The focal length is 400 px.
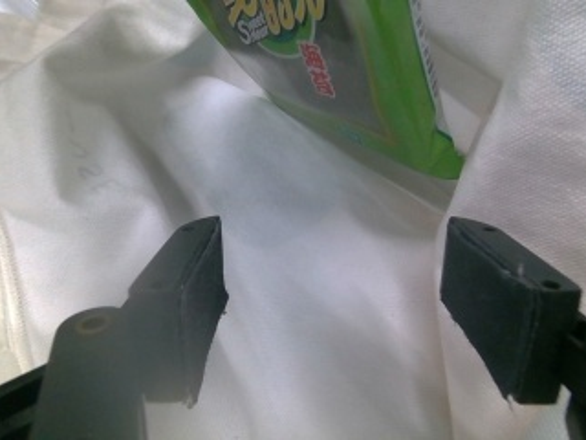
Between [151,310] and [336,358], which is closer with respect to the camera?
[151,310]

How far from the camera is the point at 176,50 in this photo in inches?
7.82

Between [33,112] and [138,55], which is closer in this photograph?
[33,112]

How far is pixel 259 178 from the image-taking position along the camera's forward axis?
0.600 ft

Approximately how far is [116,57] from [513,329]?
19.6 cm

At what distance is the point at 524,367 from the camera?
7.2 centimetres

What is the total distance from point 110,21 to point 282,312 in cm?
15.4

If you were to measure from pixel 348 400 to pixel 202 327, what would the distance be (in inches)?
3.05

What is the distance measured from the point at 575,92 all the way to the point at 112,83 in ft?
0.605

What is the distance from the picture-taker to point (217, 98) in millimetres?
202

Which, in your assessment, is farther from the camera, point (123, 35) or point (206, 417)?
point (123, 35)

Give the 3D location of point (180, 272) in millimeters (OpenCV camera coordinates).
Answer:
(-21, 10, 74)

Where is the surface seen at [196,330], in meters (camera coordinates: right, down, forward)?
(-0.019, 0.022, 0.078)

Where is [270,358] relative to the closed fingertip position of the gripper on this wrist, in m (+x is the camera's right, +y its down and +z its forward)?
(-0.019, 0.045, 0.035)

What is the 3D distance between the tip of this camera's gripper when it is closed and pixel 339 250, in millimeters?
52

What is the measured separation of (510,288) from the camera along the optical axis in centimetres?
7.4

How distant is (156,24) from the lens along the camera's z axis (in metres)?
0.192

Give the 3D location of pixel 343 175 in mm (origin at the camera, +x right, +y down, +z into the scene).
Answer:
(23, -20, 179)

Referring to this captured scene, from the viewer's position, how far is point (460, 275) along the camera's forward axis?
0.090 m

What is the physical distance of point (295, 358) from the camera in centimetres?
14.6

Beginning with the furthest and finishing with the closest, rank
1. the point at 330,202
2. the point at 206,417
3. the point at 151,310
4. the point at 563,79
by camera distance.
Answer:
the point at 330,202, the point at 206,417, the point at 563,79, the point at 151,310

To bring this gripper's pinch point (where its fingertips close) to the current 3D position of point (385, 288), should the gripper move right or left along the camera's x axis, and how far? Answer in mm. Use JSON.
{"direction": "right", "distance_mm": 26}

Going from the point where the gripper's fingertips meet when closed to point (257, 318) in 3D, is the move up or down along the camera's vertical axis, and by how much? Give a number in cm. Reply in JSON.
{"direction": "down", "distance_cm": 3.2}

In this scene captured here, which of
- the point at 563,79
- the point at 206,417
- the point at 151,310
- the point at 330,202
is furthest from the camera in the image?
the point at 330,202

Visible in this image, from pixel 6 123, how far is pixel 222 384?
126 millimetres

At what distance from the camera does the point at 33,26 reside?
0.202 meters

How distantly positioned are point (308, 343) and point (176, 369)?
8.3 cm
